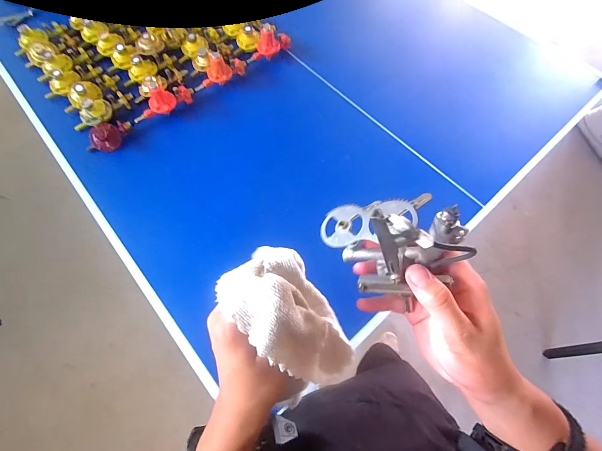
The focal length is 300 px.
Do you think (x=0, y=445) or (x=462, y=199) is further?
(x=0, y=445)

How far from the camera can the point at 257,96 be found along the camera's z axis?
0.97 meters

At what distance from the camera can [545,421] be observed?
237mm

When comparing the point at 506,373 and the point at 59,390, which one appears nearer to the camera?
the point at 506,373

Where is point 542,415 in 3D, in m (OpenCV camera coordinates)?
(0.193, 0.152, 0.235)

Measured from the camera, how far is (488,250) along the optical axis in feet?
5.07

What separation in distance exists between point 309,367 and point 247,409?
6.2 centimetres

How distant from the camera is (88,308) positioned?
145.5 cm

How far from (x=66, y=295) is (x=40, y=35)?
44.08 inches

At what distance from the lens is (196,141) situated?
94.4 cm

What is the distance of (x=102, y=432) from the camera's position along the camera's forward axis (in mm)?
1254

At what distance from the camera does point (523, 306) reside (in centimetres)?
142.2

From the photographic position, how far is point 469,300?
231 millimetres

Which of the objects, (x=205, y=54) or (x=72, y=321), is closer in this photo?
(x=205, y=54)

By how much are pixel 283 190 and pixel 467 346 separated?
91.2cm

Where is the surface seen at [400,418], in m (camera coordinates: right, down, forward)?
(0.104, 0.203, 0.312)

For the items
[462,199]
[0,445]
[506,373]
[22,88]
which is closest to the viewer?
[506,373]

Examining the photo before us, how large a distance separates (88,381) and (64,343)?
0.22 m

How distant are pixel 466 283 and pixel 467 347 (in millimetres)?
48

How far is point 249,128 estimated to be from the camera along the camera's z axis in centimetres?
99.8

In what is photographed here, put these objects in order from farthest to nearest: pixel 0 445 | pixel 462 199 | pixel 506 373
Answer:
1. pixel 0 445
2. pixel 462 199
3. pixel 506 373

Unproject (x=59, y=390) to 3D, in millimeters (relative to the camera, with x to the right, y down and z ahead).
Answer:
(-1079, 735, 1319)

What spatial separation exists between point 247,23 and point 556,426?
1171mm
